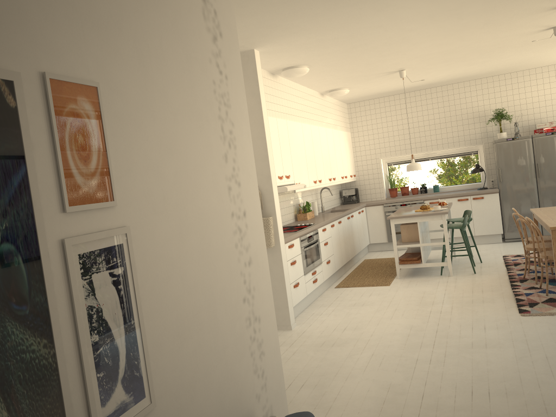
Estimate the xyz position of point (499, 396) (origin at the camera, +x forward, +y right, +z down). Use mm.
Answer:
(3062, 1411, 1216)

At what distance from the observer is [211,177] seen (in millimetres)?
1551

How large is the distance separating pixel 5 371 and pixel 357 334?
407 cm

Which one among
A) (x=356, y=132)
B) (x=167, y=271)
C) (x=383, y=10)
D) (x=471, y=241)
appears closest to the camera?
(x=167, y=271)

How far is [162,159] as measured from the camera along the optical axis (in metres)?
1.32

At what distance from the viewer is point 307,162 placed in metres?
6.90

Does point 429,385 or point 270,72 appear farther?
point 270,72

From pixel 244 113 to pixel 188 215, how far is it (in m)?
0.59

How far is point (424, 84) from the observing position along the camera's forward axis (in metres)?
8.44

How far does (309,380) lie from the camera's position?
369 centimetres

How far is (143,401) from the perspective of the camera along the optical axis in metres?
1.14

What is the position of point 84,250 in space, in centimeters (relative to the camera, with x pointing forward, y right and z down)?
(102, -41, 10)

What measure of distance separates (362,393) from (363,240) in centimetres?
541

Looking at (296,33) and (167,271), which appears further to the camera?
(296,33)

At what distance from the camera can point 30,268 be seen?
2.93 feet

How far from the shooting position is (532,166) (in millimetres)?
7962

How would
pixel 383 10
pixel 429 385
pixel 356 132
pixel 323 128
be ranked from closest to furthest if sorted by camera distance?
1. pixel 429 385
2. pixel 383 10
3. pixel 323 128
4. pixel 356 132

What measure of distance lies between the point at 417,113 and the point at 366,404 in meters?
6.92

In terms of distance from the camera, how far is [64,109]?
39.7 inches

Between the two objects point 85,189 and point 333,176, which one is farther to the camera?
point 333,176

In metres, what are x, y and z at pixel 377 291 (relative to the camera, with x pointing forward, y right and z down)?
(6.12, 1.26, 1.10)

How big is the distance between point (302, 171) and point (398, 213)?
1.57 m

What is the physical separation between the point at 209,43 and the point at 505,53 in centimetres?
631
